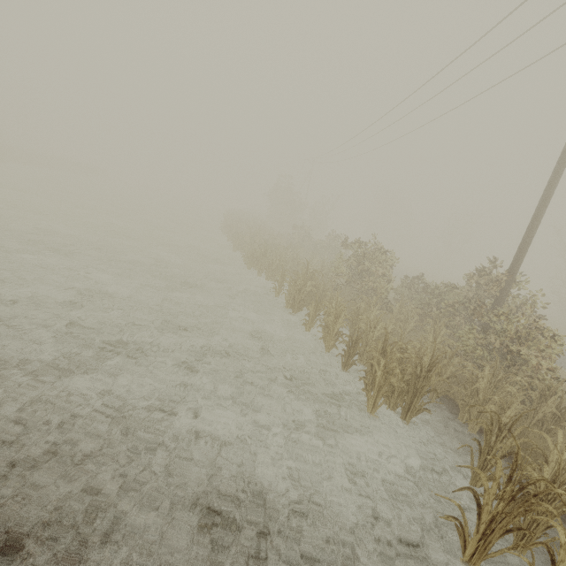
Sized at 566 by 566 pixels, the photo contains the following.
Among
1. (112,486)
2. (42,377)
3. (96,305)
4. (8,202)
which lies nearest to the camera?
(112,486)

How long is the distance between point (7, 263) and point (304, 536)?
421 inches

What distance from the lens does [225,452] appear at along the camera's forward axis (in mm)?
4473

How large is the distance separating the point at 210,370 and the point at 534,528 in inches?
232

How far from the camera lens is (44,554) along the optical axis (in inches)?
110

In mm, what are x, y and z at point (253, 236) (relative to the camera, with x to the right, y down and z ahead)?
(-2053, -3217, 19609)

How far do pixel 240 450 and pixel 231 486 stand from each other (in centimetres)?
63

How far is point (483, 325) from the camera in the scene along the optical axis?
9523 mm

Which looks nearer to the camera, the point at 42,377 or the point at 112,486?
the point at 112,486

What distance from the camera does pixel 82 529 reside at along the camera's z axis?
3068 mm

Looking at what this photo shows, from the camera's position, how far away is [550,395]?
6109mm

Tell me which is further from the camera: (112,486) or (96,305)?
(96,305)

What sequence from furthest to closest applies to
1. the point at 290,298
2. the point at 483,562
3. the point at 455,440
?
1. the point at 290,298
2. the point at 455,440
3. the point at 483,562

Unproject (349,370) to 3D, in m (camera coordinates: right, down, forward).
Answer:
(1.92, 2.54, 8.16)

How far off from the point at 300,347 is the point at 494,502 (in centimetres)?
531

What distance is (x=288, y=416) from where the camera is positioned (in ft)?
18.7

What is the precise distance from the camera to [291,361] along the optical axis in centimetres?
782

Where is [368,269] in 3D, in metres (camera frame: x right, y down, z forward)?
(3.89, -0.63, 12.91)

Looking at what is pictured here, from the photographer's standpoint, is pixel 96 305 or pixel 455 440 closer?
pixel 455 440

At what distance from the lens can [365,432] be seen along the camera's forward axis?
5.88m
